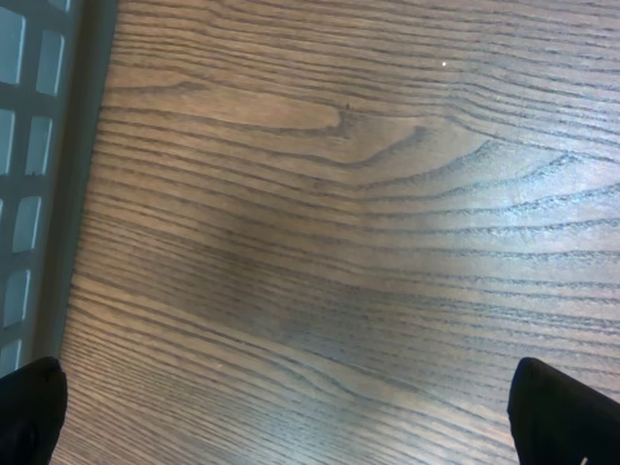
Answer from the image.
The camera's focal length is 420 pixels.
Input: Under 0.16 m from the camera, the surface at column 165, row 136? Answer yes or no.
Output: No.
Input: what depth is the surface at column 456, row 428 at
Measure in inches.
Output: 8.0 in.
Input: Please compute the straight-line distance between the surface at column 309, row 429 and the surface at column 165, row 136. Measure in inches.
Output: 6.8 in.
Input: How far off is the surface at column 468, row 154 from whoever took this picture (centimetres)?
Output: 19.1 cm.
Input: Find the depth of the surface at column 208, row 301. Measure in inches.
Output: 8.8 in.
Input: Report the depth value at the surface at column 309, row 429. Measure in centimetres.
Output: 21.9 cm.
